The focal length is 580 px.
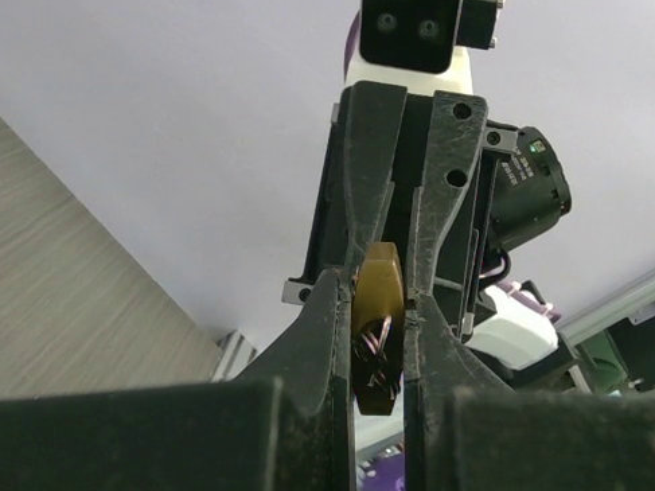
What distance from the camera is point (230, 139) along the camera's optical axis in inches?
31.99

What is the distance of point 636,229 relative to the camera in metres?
0.800

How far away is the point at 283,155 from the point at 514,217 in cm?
54.0

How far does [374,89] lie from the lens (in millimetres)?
231

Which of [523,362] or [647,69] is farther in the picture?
[647,69]

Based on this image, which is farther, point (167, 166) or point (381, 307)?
point (167, 166)

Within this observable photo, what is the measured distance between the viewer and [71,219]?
793 mm

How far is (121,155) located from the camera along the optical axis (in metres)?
0.838

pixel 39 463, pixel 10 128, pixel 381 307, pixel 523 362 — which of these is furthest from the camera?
pixel 10 128

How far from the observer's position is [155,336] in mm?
797

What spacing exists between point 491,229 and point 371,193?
5.23 inches

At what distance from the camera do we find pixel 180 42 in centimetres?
76.9

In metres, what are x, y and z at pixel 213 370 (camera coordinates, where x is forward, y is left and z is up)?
(0.854, 0.159, -0.176)

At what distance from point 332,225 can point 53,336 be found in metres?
0.530

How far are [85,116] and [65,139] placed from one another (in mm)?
44

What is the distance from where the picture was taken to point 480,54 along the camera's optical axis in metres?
0.731

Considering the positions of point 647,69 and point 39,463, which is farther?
point 647,69

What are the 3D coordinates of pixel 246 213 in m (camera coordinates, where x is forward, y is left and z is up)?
(0.854, 0.113, 0.047)

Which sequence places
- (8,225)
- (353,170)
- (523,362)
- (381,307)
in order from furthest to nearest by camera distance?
(8,225) > (523,362) > (353,170) > (381,307)

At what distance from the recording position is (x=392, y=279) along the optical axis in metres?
0.134

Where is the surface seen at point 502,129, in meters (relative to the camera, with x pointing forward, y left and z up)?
(0.242, -0.076, 0.050)

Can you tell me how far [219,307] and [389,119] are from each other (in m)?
0.737

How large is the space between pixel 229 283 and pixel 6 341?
0.333 meters
